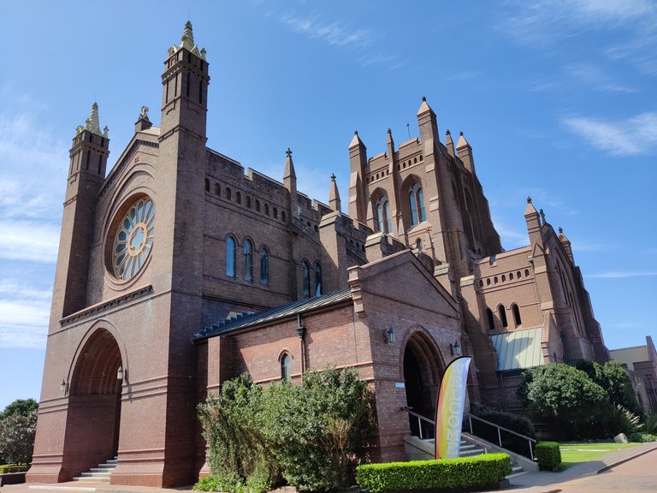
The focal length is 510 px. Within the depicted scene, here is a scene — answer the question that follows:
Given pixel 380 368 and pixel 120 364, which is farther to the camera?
pixel 120 364

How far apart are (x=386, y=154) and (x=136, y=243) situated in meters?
33.9

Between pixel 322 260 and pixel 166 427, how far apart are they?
1078 centimetres

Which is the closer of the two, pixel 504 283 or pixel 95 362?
pixel 95 362

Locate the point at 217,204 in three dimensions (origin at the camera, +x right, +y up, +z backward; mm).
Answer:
(-4934, 1848, -22625)

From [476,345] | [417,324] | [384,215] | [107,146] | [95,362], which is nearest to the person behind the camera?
[417,324]

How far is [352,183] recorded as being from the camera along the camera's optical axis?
52.5 metres

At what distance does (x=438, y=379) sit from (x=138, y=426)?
11.0 meters

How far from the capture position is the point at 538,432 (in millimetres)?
30688

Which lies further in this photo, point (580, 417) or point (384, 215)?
point (384, 215)

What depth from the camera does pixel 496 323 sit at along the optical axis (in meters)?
39.7

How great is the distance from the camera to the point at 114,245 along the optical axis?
2495 centimetres

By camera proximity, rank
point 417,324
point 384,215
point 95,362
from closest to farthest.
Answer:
point 417,324 < point 95,362 < point 384,215

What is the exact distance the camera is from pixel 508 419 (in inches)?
742

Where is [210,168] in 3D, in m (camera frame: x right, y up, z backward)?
(-5.29, 3.52, -22.86)

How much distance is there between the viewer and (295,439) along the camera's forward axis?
1301cm

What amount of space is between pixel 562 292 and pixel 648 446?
15.8 meters

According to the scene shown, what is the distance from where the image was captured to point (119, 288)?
2270 cm

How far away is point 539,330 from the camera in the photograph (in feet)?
118

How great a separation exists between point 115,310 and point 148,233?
3.70 m

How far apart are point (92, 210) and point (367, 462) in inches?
784

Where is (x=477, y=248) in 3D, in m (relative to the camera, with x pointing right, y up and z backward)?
(14.18, -0.20, -48.25)

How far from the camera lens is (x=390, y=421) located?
14117 mm
